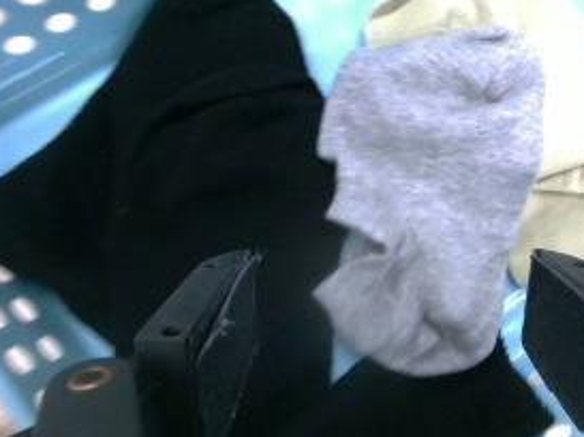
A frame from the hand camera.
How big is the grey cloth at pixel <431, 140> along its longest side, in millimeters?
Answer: 119 millimeters
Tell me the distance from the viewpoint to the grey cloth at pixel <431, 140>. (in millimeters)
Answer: 163 millimeters
